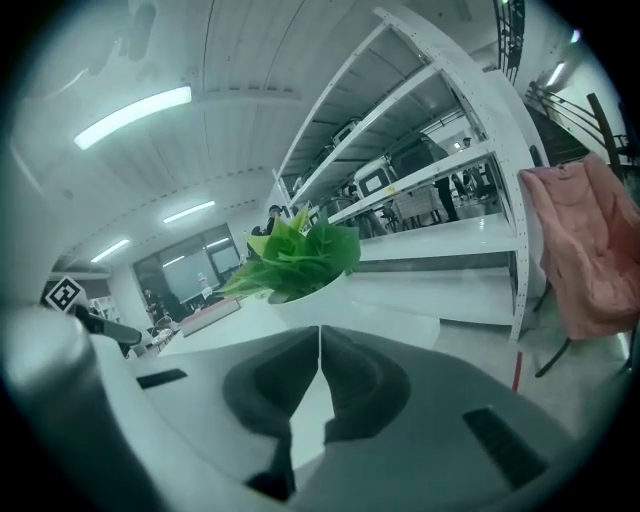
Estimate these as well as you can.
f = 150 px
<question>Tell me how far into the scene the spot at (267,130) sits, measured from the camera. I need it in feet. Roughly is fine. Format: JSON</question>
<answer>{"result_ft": 6}</answer>
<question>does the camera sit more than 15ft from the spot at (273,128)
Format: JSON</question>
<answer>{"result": false}</answer>
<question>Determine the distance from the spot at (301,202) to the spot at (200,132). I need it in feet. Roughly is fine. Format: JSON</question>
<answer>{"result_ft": 6}</answer>
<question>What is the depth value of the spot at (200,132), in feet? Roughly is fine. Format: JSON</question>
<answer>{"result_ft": 4}</answer>
